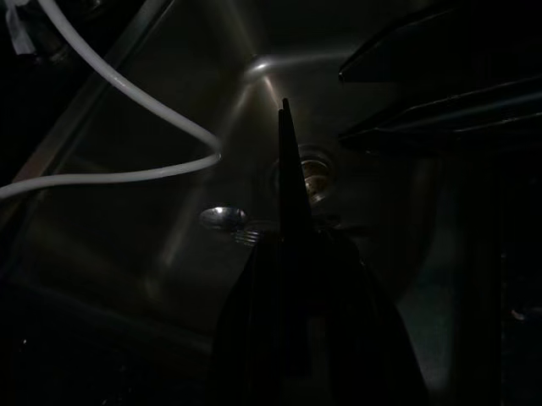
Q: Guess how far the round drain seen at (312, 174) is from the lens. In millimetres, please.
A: 472
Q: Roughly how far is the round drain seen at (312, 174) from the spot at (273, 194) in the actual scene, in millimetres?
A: 60
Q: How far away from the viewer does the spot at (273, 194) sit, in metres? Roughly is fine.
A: 0.48
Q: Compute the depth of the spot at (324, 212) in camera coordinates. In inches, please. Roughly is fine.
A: 17
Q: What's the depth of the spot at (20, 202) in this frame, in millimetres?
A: 322
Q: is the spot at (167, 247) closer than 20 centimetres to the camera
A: Nope.
